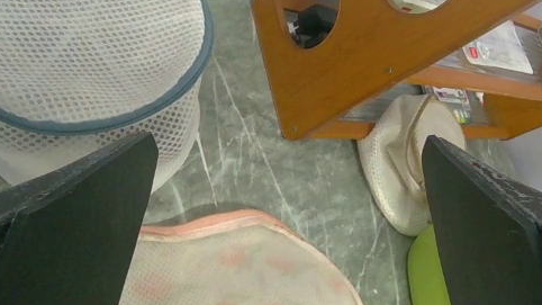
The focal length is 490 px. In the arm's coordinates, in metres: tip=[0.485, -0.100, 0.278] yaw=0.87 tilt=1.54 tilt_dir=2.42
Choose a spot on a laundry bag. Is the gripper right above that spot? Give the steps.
Laundry bag: pixel (64, 20)
Spot straight below the gripper: (50, 302)
Offset right in the picture ≈ -0.063 m, ignoring height (the point only appears right of the landing spot because of the viewpoint)
Offset up in the picture ≈ 0.134 m
Picture right, in the arm's axes = (cos(yaw), sin(yaw)) = (cos(0.87), sin(0.87)) = (0.645, 0.764)
Picture up, in the arm's axes = (-sin(yaw), cos(yaw)) = (-0.764, 0.645)
Move = offset right × picture right + offset up × picture up = -0.063 × (0.645, 0.764) + 0.134 × (-0.764, 0.645) = (-0.143, 0.038) m
Goal = tip + move = (0.485, -0.100) + (-0.143, 0.038) = (0.342, -0.062) m
Length of the move = √((-0.143)² + 0.038²) = 0.148 m
Lined up (within 0.02 m)? 0.148 ≥ 0.02, so no
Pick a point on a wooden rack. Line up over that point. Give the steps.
Wooden rack: pixel (386, 44)
Spot straight below the gripper: (50, 302)
Offset right in the picture ≈ 0.171 m
Offset up in the picture ≈ 0.210 m
Picture right, in the arm's axes = (cos(yaw), sin(yaw)) = (cos(0.87), sin(0.87)) = (0.645, 0.764)
Picture up, in the arm's axes = (-sin(yaw), cos(yaw)) = (-0.764, 0.645)
Move = offset right × picture right + offset up × picture up = 0.171 × (0.645, 0.764) + 0.210 × (-0.764, 0.645) = (-0.050, 0.266) m
Goal = tip + move = (0.485, -0.100) + (-0.050, 0.266) = (0.435, 0.166) m
Length of the move = √((-0.050)² + 0.266²) = 0.271 m
Lined up before the move (within 0.02 m)? 0.271 ≥ 0.02, so no
